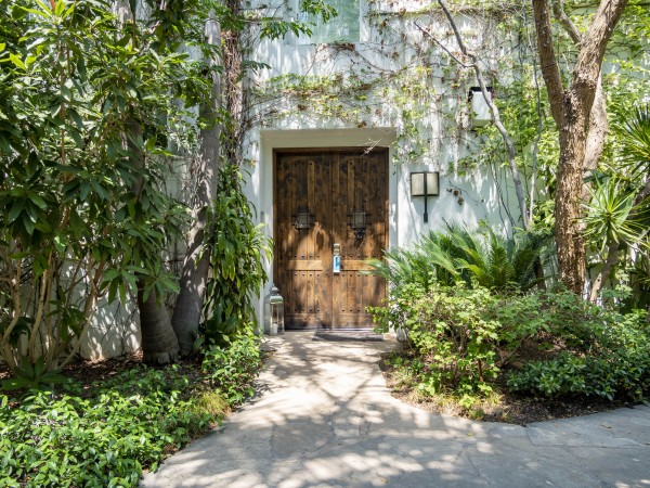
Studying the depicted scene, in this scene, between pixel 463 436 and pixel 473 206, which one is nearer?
pixel 463 436

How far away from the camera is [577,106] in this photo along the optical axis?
4652 millimetres

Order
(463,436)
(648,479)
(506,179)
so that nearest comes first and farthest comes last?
(648,479)
(463,436)
(506,179)

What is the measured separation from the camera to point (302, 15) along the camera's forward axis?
681 centimetres

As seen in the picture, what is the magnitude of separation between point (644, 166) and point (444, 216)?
2202 mm

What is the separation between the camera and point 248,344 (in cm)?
461

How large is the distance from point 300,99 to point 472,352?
13.1ft

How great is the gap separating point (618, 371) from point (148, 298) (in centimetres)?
382

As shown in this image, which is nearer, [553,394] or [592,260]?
[553,394]

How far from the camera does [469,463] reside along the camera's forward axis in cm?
315

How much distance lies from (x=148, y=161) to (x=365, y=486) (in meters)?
2.89

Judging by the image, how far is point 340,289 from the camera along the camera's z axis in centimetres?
704

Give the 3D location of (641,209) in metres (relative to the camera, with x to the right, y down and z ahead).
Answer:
(3.02, -0.33, 4.94)

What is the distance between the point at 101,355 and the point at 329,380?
246cm

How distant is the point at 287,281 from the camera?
7090mm

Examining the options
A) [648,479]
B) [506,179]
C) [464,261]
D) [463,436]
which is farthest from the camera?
[506,179]

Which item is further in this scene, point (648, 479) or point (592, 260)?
point (592, 260)

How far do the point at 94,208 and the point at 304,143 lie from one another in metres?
3.96

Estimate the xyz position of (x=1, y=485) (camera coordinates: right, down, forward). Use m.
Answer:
(-1.64, 1.22, 2.63)

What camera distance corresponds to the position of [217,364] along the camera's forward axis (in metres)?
4.35

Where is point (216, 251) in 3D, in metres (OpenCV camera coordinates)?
(-1.03, 0.07, 4.92)

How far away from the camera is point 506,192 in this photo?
650cm

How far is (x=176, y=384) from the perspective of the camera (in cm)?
394
